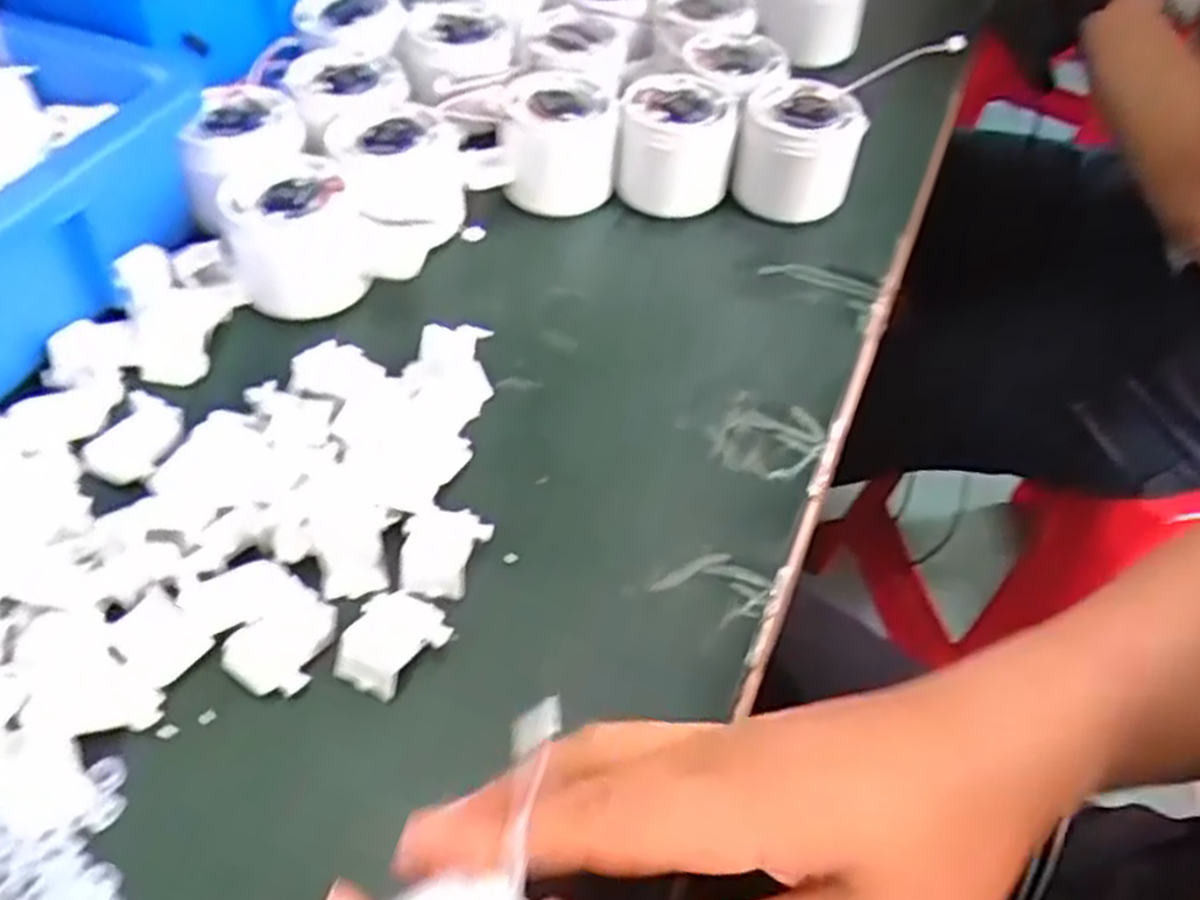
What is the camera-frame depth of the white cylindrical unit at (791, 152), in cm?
48.4
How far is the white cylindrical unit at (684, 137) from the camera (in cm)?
48.4
